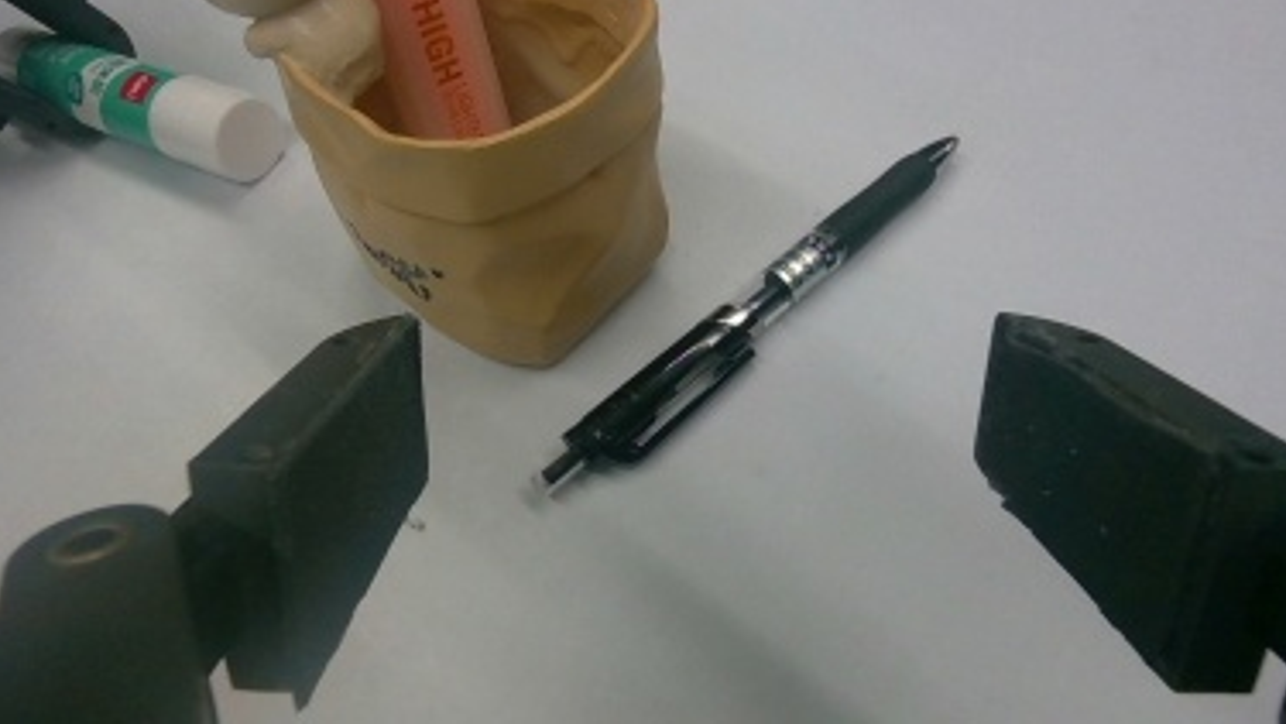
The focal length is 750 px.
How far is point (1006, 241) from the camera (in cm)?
19.8
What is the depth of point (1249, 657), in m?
0.067
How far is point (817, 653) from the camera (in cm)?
14.5
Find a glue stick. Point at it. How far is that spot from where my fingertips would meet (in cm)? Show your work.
Where the fingertips would meet: pixel (692, 354), depth ≈ 11.2 cm
Glue stick: pixel (176, 114), depth ≈ 21.0 cm
Forward = object depth - fingertip depth = 21.0 - 11.2 = 9.8 cm
Right of the fingertips ≈ -13.8 cm
Down from the fingertips ≈ -6.2 cm
Total distance = √(forward² + right² + down²) = √(9.8² + (-13.8)² + (-6.2)²) = 18.0 cm
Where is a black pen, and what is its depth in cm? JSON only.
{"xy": [636, 416], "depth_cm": 16.6}
